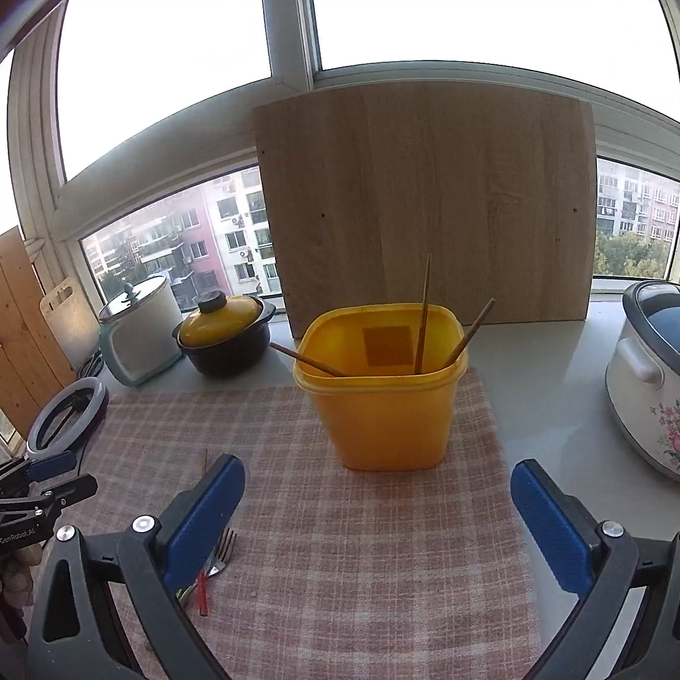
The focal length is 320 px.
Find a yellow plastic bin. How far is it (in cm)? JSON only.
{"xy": [383, 398], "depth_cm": 24.4}
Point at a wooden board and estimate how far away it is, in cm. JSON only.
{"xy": [425, 210], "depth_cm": 44.0}
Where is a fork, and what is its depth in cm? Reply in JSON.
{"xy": [222, 550], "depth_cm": 26.1}
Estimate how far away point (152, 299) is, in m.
0.475
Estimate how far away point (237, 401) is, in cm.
44.5
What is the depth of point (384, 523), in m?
0.284
